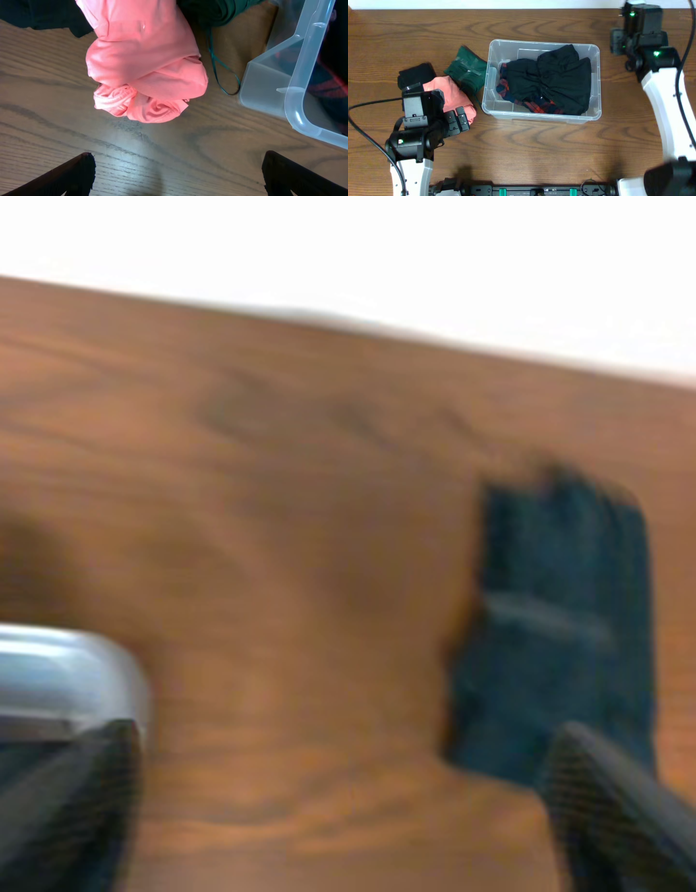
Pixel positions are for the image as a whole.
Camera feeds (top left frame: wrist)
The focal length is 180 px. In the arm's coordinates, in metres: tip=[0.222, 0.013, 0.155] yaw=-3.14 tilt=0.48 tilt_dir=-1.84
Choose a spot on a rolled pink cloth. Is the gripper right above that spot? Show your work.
Rolled pink cloth: at (147, 60)
Spot straight below the gripper: (159, 123)
Error right in the image ≈ -0.017 m
Error up in the image ≈ 0.079 m
Image right, in the arm's axes = (cos(yaw), sin(yaw)) = (cos(-3.14), sin(-3.14)) = (-1.000, -0.002)
Image up, in the arm's axes = (-sin(yaw), cos(yaw)) = (0.002, -1.000)
Move = error right × image right + error up × image up = -0.017 × (-1.000, -0.002) + 0.079 × (0.002, -1.000) = (0.017, -0.079) m
Goal = tip + move = (0.222, 0.013) + (0.017, -0.079) = (0.239, -0.066) m
Length of the move = √(0.017² + (-0.079)²) = 0.081 m
Lined up (within 0.02 m)? 0.081 ≥ 0.02, so no
